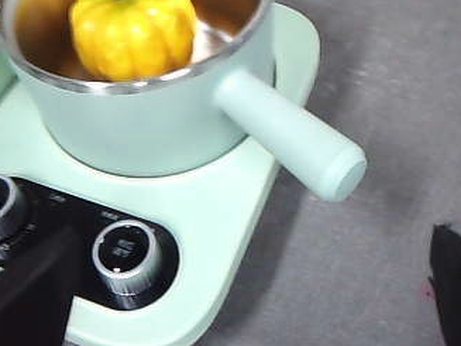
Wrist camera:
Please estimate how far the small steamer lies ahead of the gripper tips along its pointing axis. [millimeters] 201 mm
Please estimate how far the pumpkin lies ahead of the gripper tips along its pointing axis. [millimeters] 268 mm
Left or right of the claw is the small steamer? left
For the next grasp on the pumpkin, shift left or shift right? left
